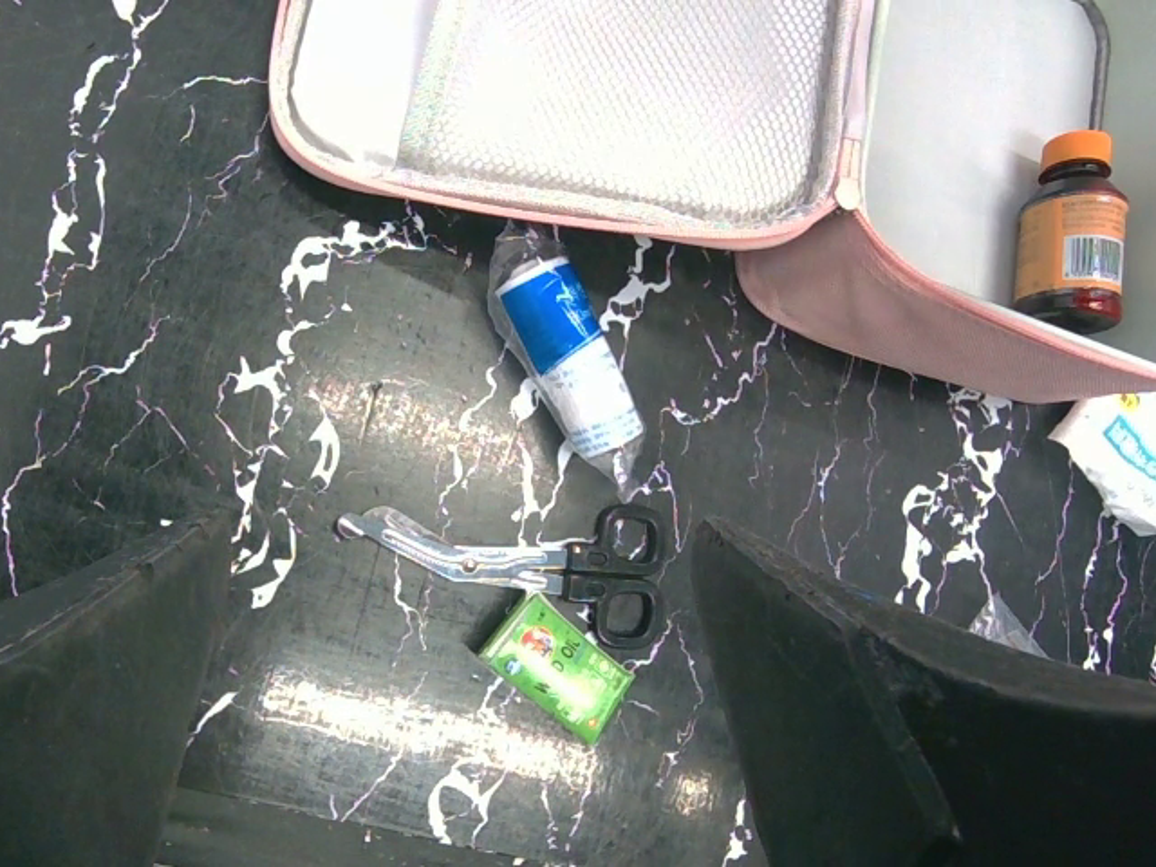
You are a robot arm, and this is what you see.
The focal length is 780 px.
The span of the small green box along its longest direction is 6cm.
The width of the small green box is 3cm.
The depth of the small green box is 31cm.
